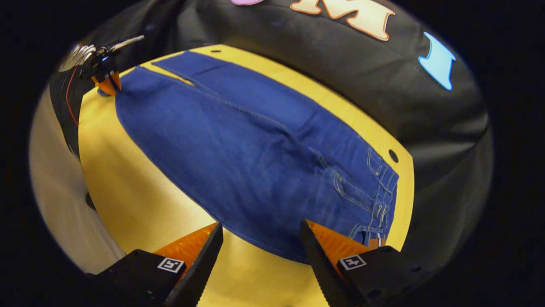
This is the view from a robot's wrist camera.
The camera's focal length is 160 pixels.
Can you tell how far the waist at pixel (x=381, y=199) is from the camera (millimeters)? Around 288mm.
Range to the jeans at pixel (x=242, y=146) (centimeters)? Around 26.3cm.
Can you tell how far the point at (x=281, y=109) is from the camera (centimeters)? Around 36.0cm.
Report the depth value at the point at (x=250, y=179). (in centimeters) Around 22.9cm.
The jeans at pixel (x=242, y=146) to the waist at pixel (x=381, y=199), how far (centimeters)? Around 33.8cm.
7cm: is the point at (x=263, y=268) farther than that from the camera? Yes.
